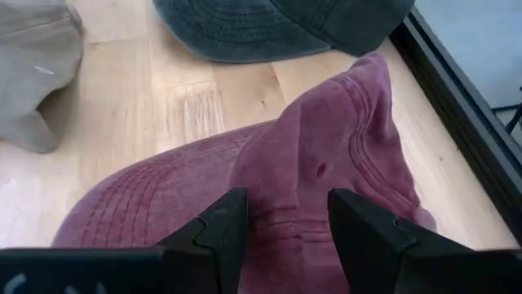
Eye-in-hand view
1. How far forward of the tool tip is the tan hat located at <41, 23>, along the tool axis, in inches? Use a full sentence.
The forward distance from the fingertips along the tool axis to the tan hat located at <41, 23> is 4.0 in.
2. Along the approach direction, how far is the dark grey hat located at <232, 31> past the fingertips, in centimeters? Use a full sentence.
Depth-wise, along the approach, the dark grey hat located at <232, 31> lies in front of the fingers by 12.2 cm.
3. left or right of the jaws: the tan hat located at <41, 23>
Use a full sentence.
In this image, the tan hat located at <41, 23> sits on the gripper's left.
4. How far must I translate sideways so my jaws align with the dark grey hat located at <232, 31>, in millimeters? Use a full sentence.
Lining my fingers up with the dark grey hat located at <232, 31> takes a sideways move of 33 mm to the left.
